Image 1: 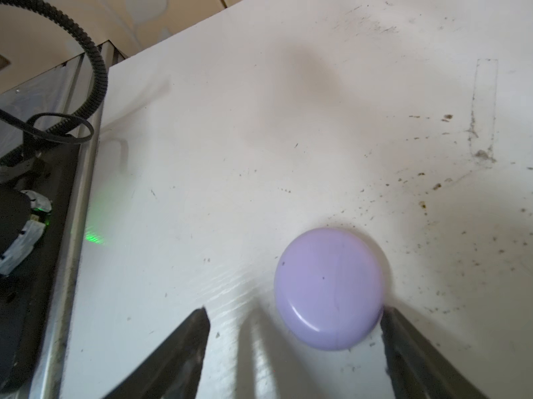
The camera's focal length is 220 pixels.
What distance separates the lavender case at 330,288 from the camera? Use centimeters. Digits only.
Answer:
9
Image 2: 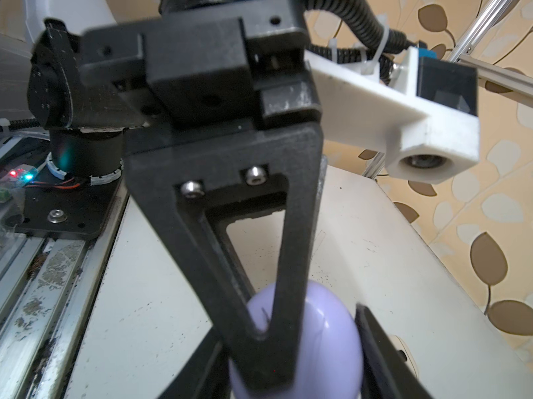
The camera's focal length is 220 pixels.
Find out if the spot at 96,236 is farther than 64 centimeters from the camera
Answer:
no
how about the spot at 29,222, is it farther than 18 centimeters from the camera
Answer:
yes
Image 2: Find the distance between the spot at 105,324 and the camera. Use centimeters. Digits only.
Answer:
22
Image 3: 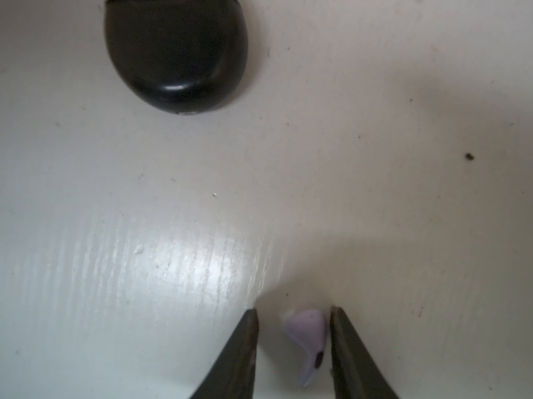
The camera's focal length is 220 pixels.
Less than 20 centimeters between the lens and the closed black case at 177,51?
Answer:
yes
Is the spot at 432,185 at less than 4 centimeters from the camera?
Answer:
no
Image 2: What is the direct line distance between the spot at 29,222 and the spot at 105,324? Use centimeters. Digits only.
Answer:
12
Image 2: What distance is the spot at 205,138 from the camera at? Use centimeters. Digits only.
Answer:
7
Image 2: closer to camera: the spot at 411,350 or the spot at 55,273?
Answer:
spot at 55,273
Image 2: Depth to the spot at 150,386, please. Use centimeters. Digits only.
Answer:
20
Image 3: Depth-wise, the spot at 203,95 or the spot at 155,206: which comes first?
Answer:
spot at 203,95
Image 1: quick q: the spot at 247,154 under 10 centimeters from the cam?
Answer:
no
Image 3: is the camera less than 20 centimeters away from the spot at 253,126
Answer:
yes
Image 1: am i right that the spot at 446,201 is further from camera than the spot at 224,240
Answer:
no
